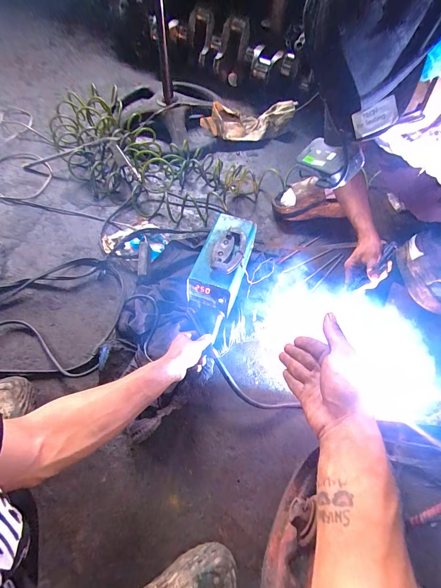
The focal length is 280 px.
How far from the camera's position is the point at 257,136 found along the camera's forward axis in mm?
1072

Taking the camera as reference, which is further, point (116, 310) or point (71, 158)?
point (71, 158)

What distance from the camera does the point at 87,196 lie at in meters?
0.915

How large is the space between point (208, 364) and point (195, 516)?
281 millimetres

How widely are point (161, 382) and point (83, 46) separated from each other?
5.505 ft

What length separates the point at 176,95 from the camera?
1132 millimetres

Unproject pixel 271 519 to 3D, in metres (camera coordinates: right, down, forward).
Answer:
(0.093, 0.406, 0.512)

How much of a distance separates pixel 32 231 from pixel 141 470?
72.7 cm

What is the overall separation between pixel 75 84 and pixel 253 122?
80.4cm

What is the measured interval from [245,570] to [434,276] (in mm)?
749

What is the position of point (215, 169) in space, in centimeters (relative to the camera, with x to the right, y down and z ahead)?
(-1.6, -42.2, 96.4)

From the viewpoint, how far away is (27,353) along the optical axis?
26.32 inches

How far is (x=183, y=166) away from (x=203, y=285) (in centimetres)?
54.9

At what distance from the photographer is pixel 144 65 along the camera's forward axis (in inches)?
55.77

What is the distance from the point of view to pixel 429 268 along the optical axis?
72.1 centimetres

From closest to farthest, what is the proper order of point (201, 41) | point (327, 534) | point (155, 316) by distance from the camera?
point (327, 534) < point (155, 316) < point (201, 41)

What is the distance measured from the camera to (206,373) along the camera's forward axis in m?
0.641

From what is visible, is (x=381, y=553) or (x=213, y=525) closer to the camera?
(x=381, y=553)

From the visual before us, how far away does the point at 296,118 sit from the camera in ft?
3.478

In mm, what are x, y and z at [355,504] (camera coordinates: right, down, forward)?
(104, 163, 220)

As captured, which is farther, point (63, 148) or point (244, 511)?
point (63, 148)

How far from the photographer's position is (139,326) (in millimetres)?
673

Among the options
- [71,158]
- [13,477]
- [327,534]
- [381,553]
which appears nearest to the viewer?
[381,553]
